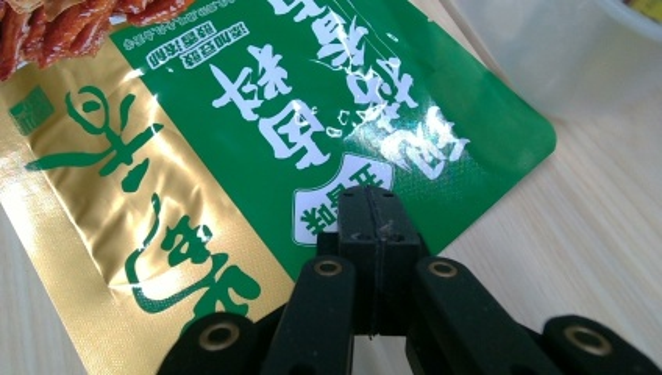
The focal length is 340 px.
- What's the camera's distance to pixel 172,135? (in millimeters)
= 118
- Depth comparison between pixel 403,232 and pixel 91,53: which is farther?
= pixel 91,53
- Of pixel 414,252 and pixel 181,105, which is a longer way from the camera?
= pixel 181,105
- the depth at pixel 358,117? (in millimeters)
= 126
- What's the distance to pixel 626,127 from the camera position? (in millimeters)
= 134
